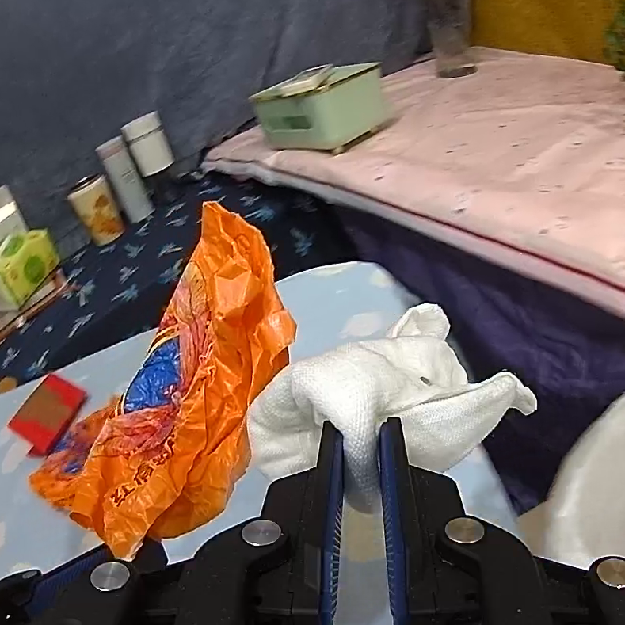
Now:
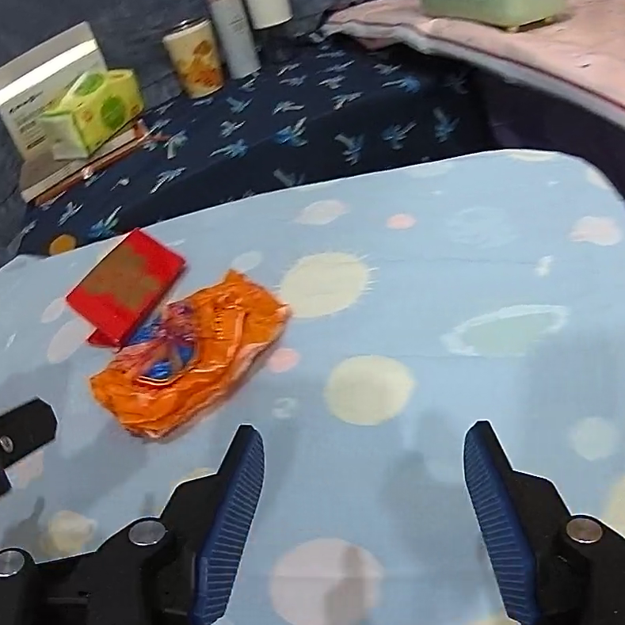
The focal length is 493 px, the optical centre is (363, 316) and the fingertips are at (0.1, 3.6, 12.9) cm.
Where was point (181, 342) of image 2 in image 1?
[83, 448]
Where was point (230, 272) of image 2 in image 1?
[113, 396]
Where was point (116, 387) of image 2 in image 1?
[46, 481]
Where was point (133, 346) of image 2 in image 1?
[55, 454]
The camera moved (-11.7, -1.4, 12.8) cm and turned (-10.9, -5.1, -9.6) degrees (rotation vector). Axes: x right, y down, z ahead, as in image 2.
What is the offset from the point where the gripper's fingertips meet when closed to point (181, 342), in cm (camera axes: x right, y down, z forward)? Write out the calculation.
Same point in image 1: (83, 448)
Lens distortion: too large to triangulate
Depth ≈ 29.9 cm
Right of the camera ≈ -11.7 cm
Down from the camera ≈ 1.7 cm
Offset = (right, down, depth) - fingertips = (-11.7, 1.7, 29.9) - (0.1, 3.6, 12.9) = (-11.8, -1.9, 17.0) cm
Between the fingers? no
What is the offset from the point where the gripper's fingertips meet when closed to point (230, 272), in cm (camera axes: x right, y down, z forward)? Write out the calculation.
Same point in image 1: (113, 396)
Lens distortion: too large to triangulate
Depth ≈ 33.3 cm
Right of the camera ≈ -9.3 cm
Down from the camera ≈ -3.1 cm
Offset = (right, down, depth) - fingertips = (-9.3, -3.1, 33.3) - (0.1, 3.6, 12.9) = (-9.4, -6.7, 20.4) cm
Between the fingers? no
